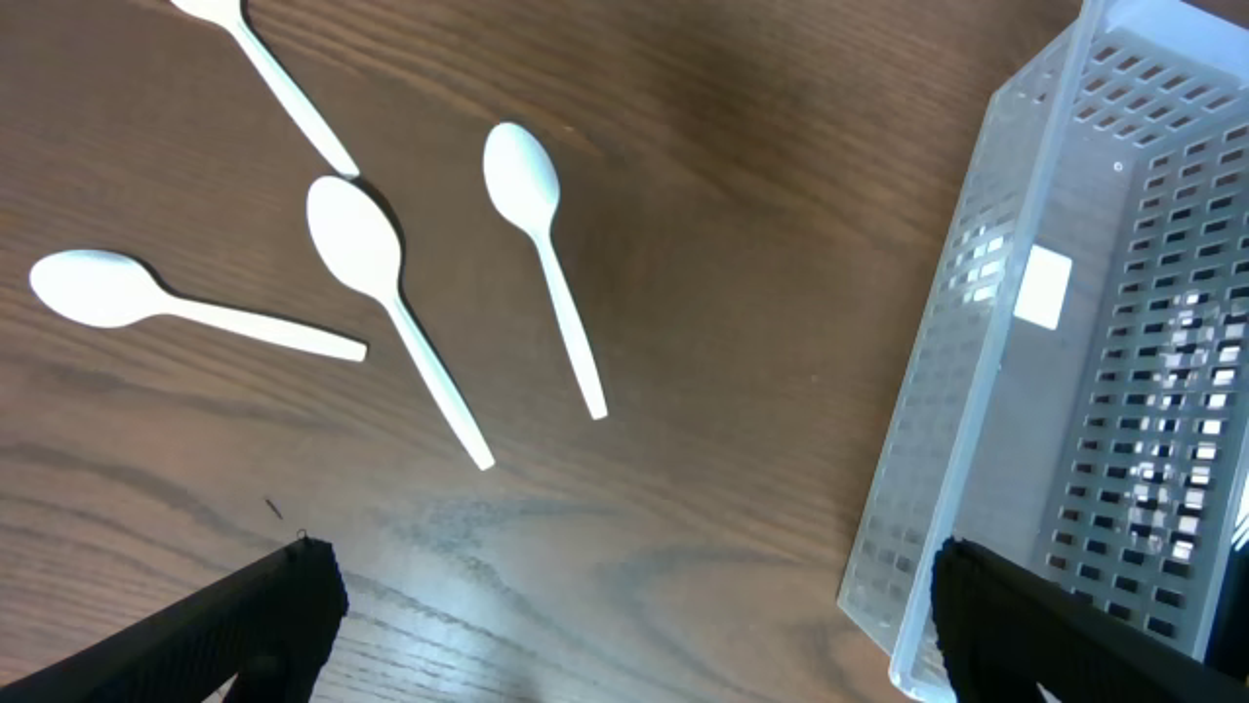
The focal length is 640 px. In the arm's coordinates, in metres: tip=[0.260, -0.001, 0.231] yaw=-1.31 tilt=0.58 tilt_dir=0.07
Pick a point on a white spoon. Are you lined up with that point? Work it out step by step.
White spoon: pixel (354, 233)
Spot straight below the gripper: (569, 466)
Error right in the image ≈ -0.114 m
Error up in the image ≈ 0.119 m
Image right, in the arm's axes = (cos(yaw), sin(yaw)) = (cos(-1.31), sin(-1.31)) = (0.258, -0.966)
Image up, in the arm's axes = (-sin(yaw), cos(yaw)) = (0.966, 0.258)
Move = error right * image right + error up * image up = -0.114 * (0.258, -0.966) + 0.119 * (0.966, 0.258) = (0.086, 0.141) m
Goal = tip + move = (0.260, -0.001) + (0.086, 0.141) = (0.346, 0.140) m
Length of the move = sqrt(0.086^2 + 0.141^2) = 0.165 m
Lined up (within 0.02 m)? 0.165 >= 0.02, so no
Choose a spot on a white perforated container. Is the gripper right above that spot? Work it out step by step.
White perforated container: pixel (1064, 457)
Spot straight below the gripper: (569, 466)
Error right in the image ≈ 0.280 m
Error up in the image ≈ 0.004 m
Image right, in the arm's axes = (cos(yaw), sin(yaw)) = (cos(-1.31), sin(-1.31)) = (0.258, -0.966)
Image up, in the arm's axes = (-sin(yaw), cos(yaw)) = (0.966, 0.258)
Move = error right * image right + error up * image up = 0.280 * (0.258, -0.966) + 0.004 * (0.966, 0.258) = (0.076, -0.269) m
Goal = tip + move = (0.260, -0.001) + (0.076, -0.269) = (0.336, -0.270) m
Length of the move = sqrt(0.076^2 + (-0.269)^2) = 0.280 m
Lined up (within 0.02 m)? 0.280 >= 0.02, so no
